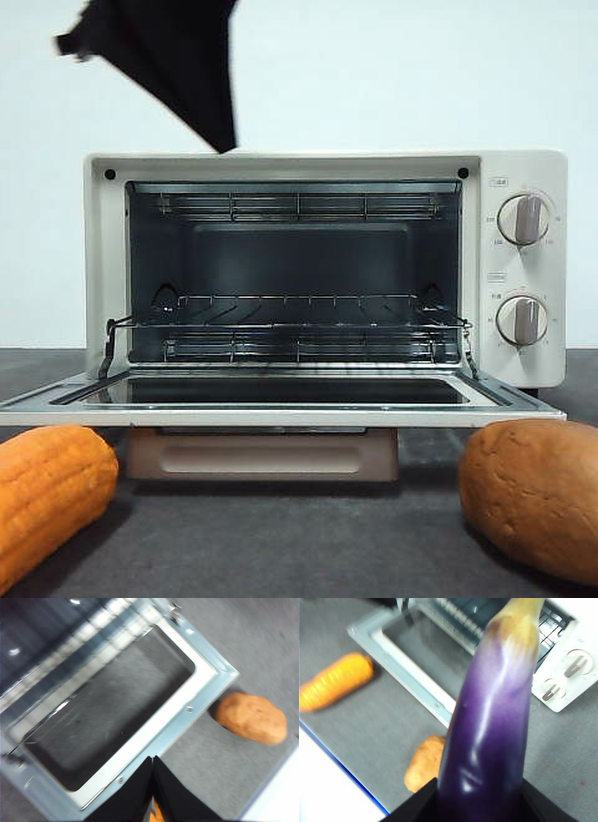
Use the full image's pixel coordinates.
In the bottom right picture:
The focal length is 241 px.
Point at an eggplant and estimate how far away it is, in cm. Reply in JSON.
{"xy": [492, 721], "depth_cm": 9.1}
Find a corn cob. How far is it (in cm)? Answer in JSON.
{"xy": [336, 681], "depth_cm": 38.1}
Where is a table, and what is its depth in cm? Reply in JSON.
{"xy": [589, 759], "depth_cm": 43.9}
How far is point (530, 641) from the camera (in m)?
0.100
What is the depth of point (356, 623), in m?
0.460
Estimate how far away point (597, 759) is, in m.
0.442
